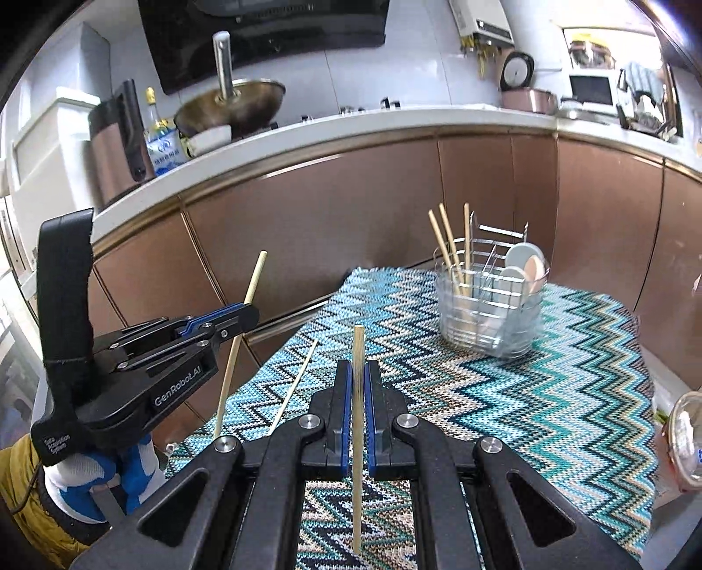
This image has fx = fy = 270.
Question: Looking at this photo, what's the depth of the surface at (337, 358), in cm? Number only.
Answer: 40.4

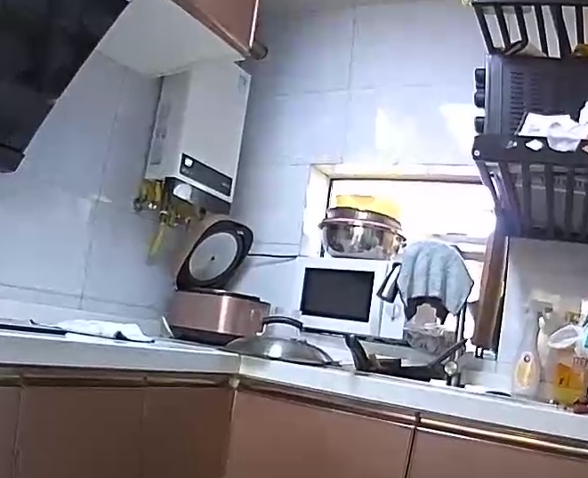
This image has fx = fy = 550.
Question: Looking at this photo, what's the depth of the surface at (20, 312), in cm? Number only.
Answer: 134.1

